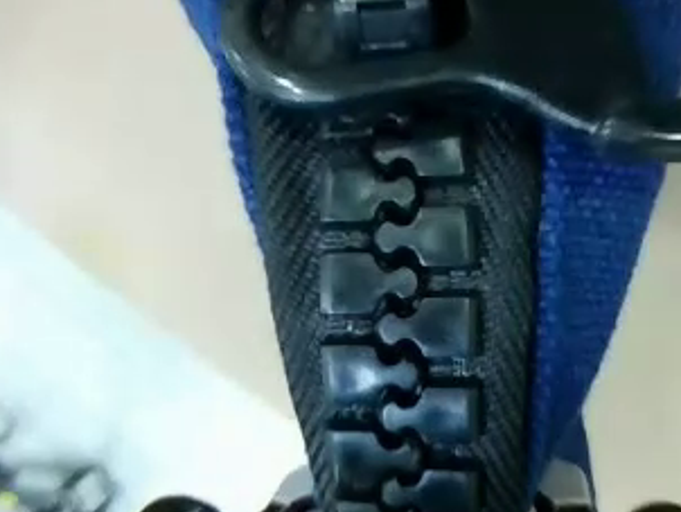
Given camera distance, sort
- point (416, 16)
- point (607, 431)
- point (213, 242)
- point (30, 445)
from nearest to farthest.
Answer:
point (416, 16) < point (607, 431) < point (213, 242) < point (30, 445)

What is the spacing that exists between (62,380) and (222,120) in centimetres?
44.1

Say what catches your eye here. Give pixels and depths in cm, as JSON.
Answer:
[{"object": "navy case", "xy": [418, 217], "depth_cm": 7.0}]

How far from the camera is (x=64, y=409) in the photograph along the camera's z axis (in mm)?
710

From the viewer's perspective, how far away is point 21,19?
1.191 ft

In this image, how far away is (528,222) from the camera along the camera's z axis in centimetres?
7.3

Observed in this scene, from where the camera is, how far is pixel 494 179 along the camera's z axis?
70 millimetres

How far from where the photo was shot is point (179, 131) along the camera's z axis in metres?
0.350

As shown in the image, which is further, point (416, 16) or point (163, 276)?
point (163, 276)

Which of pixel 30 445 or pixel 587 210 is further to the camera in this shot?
pixel 30 445

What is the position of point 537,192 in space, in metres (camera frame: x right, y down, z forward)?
(0.018, -0.006, 0.073)

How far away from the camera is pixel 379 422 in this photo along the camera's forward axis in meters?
0.074

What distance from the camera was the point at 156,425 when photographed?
2.158ft

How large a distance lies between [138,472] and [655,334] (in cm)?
52.6

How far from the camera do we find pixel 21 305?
0.680 m

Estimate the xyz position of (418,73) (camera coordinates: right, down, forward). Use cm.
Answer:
(0.6, -1.5, 6.7)
